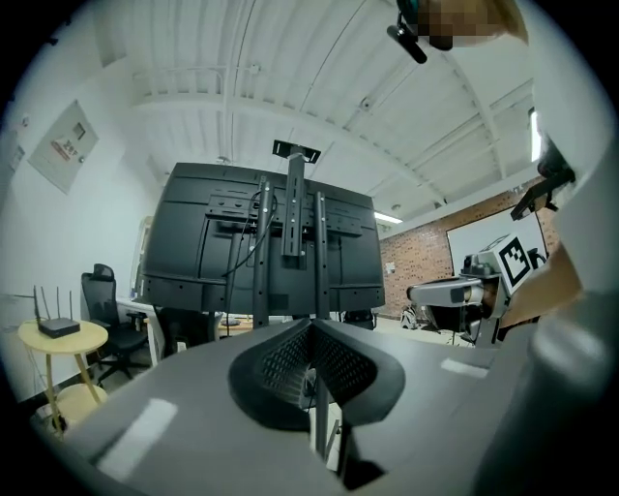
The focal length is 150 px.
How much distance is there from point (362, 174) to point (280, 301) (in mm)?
2495

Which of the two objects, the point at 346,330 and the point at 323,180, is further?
the point at 323,180

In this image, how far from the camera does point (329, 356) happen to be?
81mm

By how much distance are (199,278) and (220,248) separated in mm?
140

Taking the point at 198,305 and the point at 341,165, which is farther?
the point at 341,165

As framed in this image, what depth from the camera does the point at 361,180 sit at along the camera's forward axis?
7.933ft

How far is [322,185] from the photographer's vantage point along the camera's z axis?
0.788 metres

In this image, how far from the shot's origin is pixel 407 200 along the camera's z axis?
285.5 cm

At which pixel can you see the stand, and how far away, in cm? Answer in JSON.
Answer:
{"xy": [289, 242], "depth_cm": 52.9}

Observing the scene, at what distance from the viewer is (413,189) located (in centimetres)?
245.3

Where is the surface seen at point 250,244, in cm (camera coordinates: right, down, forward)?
(-22.0, -1.3, 53.9)

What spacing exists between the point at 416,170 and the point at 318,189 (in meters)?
2.405

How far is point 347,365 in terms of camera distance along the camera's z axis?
0.209 feet

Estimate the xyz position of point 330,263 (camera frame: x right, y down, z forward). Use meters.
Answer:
(0.101, 0.073, 0.660)

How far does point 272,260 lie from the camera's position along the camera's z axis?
551 mm

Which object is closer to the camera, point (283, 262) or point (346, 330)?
point (346, 330)

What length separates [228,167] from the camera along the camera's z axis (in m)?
0.638

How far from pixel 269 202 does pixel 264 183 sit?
90 mm
